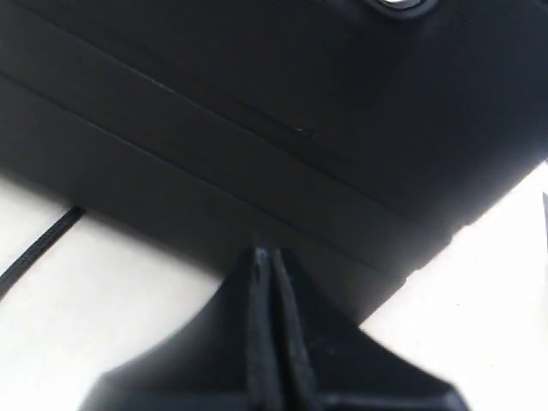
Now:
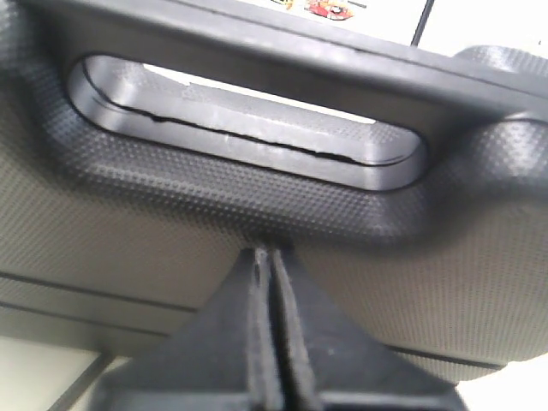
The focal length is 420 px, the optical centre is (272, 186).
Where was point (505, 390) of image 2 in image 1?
[450, 274]
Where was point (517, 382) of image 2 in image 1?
[461, 270]
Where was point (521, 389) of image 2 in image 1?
[462, 275]
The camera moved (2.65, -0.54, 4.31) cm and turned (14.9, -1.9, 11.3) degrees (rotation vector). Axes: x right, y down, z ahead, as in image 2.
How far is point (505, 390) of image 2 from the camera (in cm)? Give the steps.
In image 1: (450, 274)
Lens distortion: small
Without the rotation = (450, 274) rotated by (-14.9, 1.9, -11.3) degrees = (509, 356)
Parallax in y = 356 - 390 = -34 px
Pixels from centre = 356 - 186 = 170 px
Depth = (focal length * move down - pixels from centre * move ahead) / parallax = (420 * (-0.54) - 170 * 4.31) / (-34) = (-226.8 - 732.7) / (-34) = -959.5 / (-34) = 28.2 cm
